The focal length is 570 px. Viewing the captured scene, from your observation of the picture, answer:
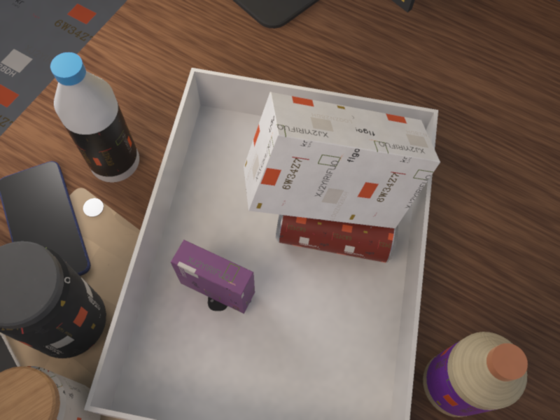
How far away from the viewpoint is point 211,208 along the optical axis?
0.692 m

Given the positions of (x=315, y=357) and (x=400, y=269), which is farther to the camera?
(x=400, y=269)

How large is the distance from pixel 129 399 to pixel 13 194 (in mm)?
286

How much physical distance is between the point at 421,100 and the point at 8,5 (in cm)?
165.5

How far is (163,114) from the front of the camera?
0.749 metres

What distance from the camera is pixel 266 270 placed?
662 mm

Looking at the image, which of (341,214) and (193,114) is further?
(193,114)

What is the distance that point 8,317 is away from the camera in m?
0.482

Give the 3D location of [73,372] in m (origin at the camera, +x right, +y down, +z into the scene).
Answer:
(-0.224, 0.175, 0.613)

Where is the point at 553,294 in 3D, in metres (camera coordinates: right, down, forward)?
(0.319, 0.098, 0.661)

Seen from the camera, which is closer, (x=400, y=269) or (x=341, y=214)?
(x=341, y=214)

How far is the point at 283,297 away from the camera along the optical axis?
2.129ft

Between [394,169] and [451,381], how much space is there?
20.7 cm

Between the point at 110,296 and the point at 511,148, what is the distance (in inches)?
21.05

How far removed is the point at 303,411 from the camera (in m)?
0.600

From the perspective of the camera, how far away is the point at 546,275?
0.670m

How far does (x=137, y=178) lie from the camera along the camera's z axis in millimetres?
710
